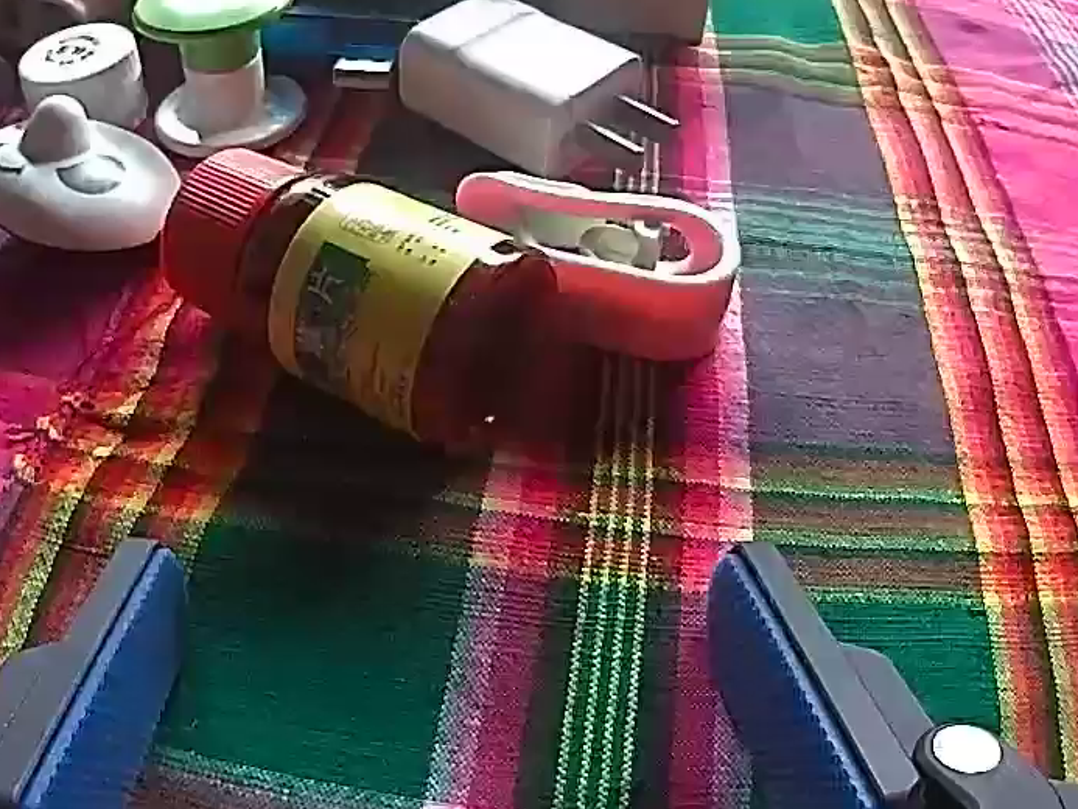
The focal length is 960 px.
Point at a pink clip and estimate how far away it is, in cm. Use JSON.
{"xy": [632, 266], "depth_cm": 15.7}
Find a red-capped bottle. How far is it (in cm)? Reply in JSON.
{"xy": [367, 283], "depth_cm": 12.6}
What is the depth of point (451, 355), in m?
0.12
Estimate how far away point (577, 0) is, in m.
0.23
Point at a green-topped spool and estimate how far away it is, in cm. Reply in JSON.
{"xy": [220, 52], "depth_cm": 18.4}
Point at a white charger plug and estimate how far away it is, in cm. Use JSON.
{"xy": [517, 81], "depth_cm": 18.0}
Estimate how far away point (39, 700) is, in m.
0.08
